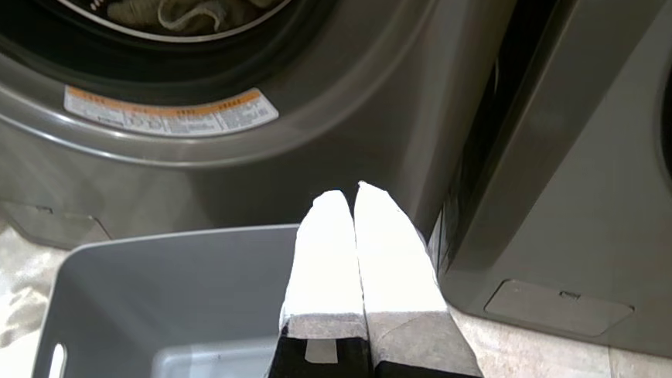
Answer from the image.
- Please tell me the depth of the spot at pixel 489,142 as seen from the camera.
[A] 32 cm [B] 18 cm [C] 55 cm
- [C]
- How far is the spot at pixel 208,352 from me, looking through this camera?
[A] 73 cm [B] 40 cm
- [A]
- Depth to the spot at pixel 493,343, please.
[A] 76 cm [B] 46 cm [C] 27 cm
- [A]
- Range to the spot at pixel 223,305?
[A] 103 cm [B] 41 cm [C] 163 cm [D] 65 cm
- [D]
- If you measured from the camera, how much farther would the spot at pixel 254,217 be than the spot at pixel 502,117?
[A] 9 cm [B] 14 cm [C] 4 cm [D] 6 cm
- [B]
- What's the distance to the spot at pixel 523,309 from the camera position?
[A] 112 cm [B] 71 cm [C] 29 cm [D] 45 cm
- [B]
